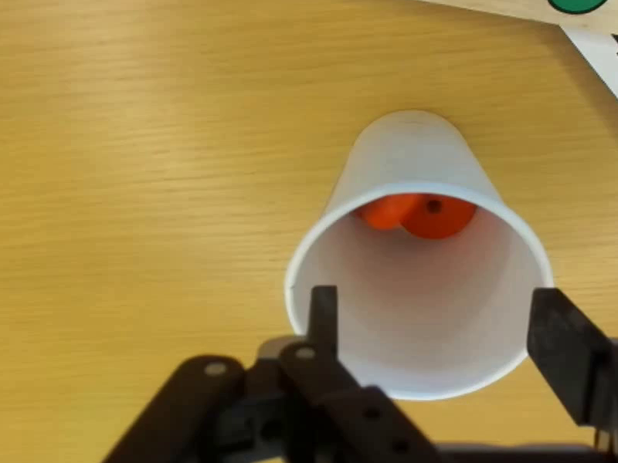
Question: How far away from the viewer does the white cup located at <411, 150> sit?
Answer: 0.199 m.

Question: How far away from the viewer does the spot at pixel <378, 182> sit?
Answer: 0.172 m.

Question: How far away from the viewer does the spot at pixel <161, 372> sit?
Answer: 0.376 m.

